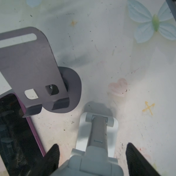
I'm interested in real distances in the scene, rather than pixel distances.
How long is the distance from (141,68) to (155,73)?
0.028 m

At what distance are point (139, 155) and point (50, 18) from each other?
9.68 inches

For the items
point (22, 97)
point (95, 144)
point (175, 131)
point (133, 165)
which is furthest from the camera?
point (175, 131)

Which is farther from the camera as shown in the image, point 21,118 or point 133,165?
point 21,118

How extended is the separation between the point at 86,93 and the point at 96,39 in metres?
0.100

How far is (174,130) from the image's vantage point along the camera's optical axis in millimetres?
177

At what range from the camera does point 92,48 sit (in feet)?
0.640

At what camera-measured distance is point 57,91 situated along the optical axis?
5.09 inches

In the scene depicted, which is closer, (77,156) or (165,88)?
(77,156)

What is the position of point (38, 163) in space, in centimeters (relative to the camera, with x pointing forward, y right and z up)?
(17.7, -9.0, -12.7)

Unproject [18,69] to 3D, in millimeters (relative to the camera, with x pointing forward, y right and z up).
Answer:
(108, -73, 18)

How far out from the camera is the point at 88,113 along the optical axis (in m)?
0.176

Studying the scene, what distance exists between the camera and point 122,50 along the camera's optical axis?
0.192m

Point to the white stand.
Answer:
(98, 132)

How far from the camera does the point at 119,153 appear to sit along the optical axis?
7.02 inches

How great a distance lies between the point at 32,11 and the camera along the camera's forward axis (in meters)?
0.206

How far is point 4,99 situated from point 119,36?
241 millimetres

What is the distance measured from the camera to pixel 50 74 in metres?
0.113
